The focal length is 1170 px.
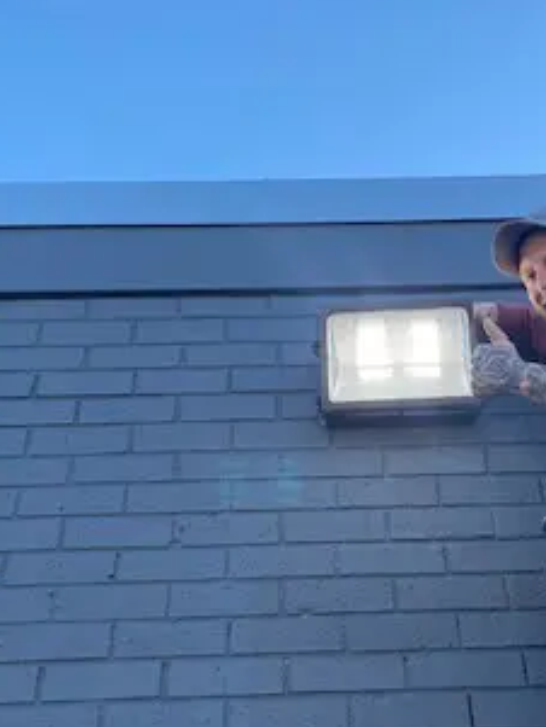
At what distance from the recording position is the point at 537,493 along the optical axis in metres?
3.23

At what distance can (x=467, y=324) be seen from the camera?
11.2 feet

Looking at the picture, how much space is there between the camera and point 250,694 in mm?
2802

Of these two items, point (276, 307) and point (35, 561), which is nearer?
point (35, 561)

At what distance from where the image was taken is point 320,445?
3.36 meters

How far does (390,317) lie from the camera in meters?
3.48

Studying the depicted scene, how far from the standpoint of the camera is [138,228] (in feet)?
12.9

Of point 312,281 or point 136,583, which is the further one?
point 312,281

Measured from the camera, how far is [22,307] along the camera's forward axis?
3.74 m

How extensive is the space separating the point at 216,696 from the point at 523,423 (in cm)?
123

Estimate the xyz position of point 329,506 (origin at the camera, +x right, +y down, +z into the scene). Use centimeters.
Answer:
(16, 40, 321)

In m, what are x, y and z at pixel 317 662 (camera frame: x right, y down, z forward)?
(0.11, 0.75, 2.87)

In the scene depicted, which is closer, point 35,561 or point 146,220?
point 35,561

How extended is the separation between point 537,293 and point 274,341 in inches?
36.9

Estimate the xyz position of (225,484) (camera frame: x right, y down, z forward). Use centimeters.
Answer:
(-13, 34, 326)

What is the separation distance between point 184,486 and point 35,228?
1149mm

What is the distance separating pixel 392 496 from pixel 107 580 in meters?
0.82

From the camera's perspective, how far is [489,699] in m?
2.79

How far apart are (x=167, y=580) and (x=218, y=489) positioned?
32 cm

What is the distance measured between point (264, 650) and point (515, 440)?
3.27 ft

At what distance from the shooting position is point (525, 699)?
2781mm
